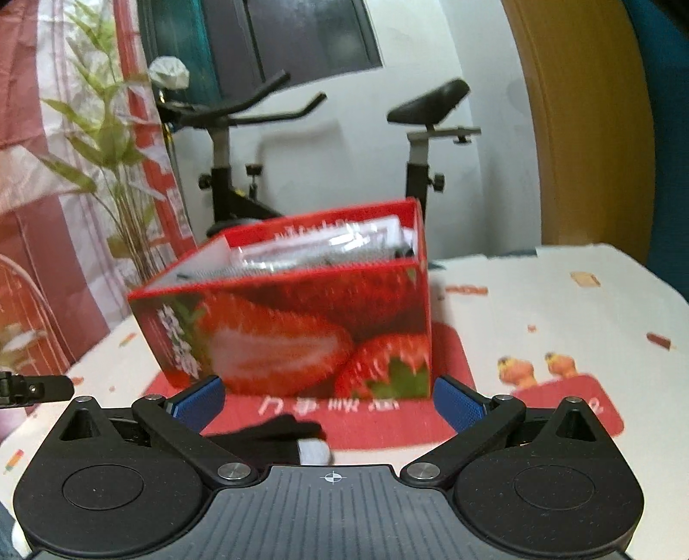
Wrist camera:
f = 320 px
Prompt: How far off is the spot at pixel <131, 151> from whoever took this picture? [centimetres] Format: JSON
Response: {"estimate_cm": 62.0}

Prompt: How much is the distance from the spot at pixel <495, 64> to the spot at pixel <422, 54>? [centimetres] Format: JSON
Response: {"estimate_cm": 40.5}

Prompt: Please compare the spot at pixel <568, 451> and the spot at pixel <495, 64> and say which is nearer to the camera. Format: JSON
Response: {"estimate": "spot at pixel <568, 451>"}

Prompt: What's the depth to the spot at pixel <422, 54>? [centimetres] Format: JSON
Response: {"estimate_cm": 83.6}

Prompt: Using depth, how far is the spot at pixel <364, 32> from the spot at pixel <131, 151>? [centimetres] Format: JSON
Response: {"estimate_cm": 97.3}

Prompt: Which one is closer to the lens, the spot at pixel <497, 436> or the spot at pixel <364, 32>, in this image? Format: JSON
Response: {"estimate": "spot at pixel <497, 436>"}

